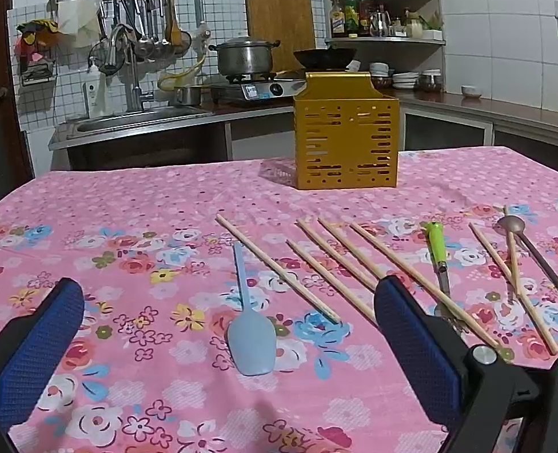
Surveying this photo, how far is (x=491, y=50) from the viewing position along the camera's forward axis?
153.0 centimetres

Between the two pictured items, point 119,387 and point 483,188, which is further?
point 483,188

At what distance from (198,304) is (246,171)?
0.350m

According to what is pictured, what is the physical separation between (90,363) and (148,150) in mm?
1070

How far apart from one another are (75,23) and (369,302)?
4.887 ft

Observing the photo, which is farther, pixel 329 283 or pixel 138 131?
pixel 138 131

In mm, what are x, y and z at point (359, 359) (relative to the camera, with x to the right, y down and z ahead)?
(55, 89, 221)

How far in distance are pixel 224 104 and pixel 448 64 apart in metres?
1.411

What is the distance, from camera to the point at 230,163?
629mm

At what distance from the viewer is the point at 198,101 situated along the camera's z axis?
1511 mm

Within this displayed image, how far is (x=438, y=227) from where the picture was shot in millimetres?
361

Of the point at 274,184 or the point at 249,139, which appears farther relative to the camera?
the point at 249,139

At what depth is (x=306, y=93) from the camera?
0.521 meters

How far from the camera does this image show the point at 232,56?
1349 mm

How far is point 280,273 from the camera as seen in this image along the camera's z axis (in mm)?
312

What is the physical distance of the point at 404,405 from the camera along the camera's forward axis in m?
0.182

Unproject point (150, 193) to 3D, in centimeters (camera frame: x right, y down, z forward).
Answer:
(-19.2, -4.7, 50.4)

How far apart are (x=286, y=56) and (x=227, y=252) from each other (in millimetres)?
1740

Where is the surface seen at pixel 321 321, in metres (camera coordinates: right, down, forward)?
(0.033, 0.071, 0.257)

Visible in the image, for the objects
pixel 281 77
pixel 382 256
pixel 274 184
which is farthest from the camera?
pixel 281 77

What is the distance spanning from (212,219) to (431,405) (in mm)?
371

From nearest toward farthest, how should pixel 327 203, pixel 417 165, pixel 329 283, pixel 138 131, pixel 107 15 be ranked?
pixel 329 283 < pixel 327 203 < pixel 417 165 < pixel 138 131 < pixel 107 15

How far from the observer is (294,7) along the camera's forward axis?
1.723 m
